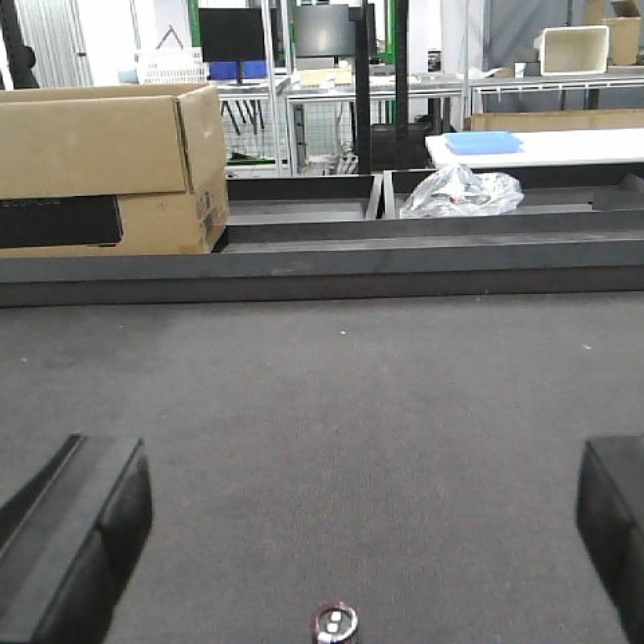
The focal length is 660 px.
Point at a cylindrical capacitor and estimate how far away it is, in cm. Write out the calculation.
Location: (334, 623)
Opposite edges: (313, 623), (357, 623)
Size in pixels = 357 - 313 = 44 px
Actual size: about 3.1 cm
Depth = focal length * actual size / size in pixels = 660 * 3.1 / 44 = 46.5 cm
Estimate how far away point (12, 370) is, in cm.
81.3
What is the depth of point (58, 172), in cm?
94.0
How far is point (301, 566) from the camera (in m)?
0.505
